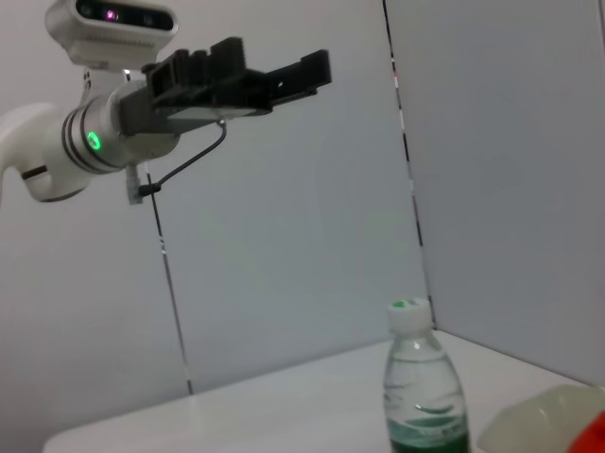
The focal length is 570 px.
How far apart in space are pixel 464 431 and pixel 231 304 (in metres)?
0.50

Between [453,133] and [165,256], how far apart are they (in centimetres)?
44.4

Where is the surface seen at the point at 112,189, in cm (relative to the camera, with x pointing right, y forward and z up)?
(-27.5, 80.3, 5.4)

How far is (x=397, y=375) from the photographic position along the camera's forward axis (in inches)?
16.57

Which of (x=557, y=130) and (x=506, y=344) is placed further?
(x=506, y=344)

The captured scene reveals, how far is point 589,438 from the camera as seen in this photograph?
16.95 inches

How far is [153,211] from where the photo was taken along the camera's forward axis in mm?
823

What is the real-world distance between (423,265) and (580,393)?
17.59 inches

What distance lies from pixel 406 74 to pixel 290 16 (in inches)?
7.65

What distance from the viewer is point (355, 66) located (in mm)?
885

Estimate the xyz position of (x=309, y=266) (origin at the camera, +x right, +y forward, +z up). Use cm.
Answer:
(0.1, 89.3, -6.1)

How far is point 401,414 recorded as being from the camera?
41.4 centimetres

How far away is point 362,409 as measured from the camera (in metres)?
0.69

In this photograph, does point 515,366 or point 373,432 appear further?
point 515,366

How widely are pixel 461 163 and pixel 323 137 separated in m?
0.21

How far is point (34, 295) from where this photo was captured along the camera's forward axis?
785mm

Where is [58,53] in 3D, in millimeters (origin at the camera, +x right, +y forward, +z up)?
(-335, 773, 234)

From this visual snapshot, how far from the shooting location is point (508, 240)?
73.6 cm

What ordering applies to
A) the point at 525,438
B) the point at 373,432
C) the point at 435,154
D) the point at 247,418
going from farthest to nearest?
the point at 435,154, the point at 247,418, the point at 373,432, the point at 525,438

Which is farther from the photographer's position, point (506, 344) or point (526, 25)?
point (506, 344)

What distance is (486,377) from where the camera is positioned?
72.2cm

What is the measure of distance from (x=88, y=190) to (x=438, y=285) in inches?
21.51

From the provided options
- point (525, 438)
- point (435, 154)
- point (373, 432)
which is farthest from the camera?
point (435, 154)
